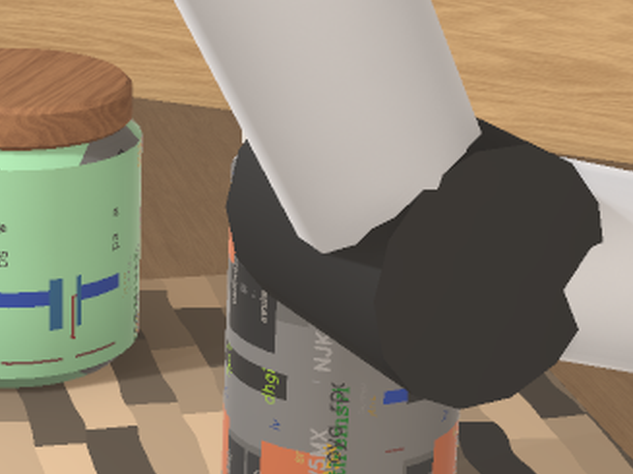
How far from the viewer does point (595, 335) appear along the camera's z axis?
48.0 centimetres

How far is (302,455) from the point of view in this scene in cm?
55.3

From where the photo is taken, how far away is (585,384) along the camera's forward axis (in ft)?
8.094

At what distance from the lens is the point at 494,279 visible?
1.510ft

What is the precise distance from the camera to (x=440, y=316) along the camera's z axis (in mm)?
456

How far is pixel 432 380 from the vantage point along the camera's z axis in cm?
46.0

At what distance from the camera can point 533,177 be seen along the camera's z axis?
457 millimetres

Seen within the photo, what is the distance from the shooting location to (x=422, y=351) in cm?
45.6

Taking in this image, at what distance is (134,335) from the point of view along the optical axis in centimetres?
74.0
